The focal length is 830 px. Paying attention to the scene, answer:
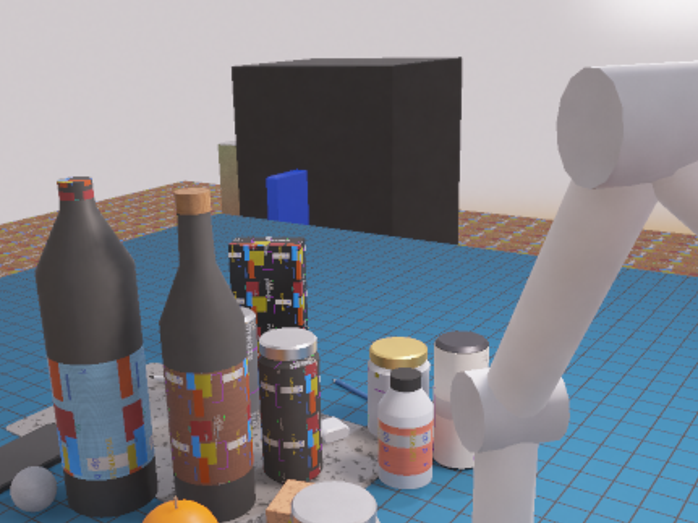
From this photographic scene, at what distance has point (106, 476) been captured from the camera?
2.432 ft

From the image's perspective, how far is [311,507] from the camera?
1.973 ft

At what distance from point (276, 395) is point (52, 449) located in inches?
10.80

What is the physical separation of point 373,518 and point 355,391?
16.27 inches

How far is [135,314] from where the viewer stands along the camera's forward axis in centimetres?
73.5

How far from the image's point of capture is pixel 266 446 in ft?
2.63

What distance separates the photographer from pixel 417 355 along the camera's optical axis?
86.4 cm

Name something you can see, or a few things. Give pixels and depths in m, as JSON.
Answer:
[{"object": "phone", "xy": [2, 467], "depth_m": 0.827}, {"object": "bottle", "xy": [405, 431], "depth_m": 0.782}]

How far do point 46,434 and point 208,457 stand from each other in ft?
0.90

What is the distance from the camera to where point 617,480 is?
0.82 metres

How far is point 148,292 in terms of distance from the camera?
1.43m

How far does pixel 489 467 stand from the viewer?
554mm

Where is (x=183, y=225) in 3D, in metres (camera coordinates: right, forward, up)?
(-0.139, 0.692, 0.030)

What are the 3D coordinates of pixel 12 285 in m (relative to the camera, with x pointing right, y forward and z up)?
(-0.617, 1.480, -0.044)
